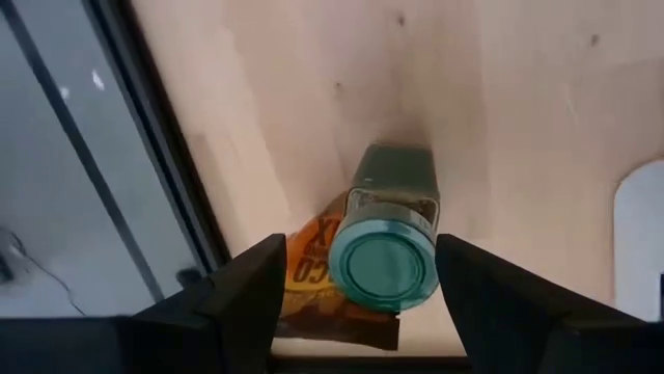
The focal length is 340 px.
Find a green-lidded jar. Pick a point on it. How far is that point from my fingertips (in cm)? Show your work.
Where the fingertips would meet: at (366, 249), depth ≈ 11.0 cm
Green-lidded jar: at (381, 250), depth ≈ 12.9 cm
Forward = object depth - fingertip depth = 12.9 - 11.0 = 1.9 cm
Right of the fingertips ≈ 0.8 cm
Down from the fingertips ≈ 0.4 cm
Total distance = √(forward² + right² + down²) = √(1.9² + 0.8² + 0.4²) = 2.1 cm
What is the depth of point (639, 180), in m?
0.193
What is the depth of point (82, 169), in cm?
28.4
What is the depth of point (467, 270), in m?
0.084
